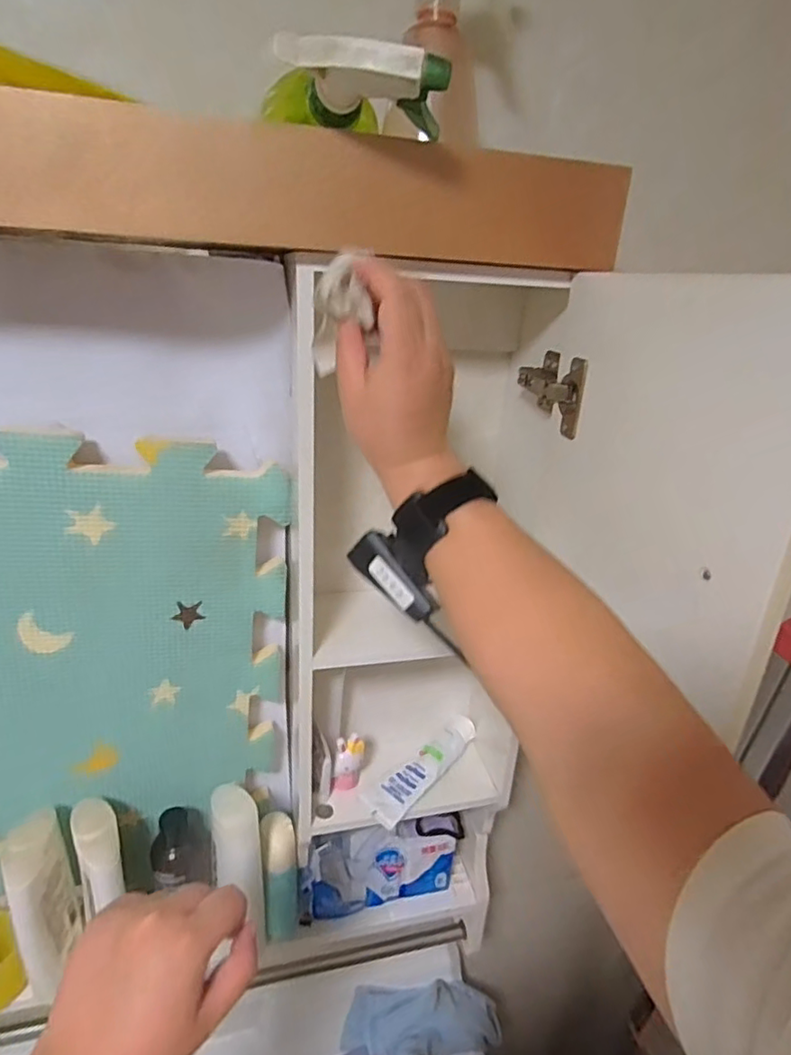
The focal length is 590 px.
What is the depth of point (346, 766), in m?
0.64
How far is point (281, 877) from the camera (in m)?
0.66
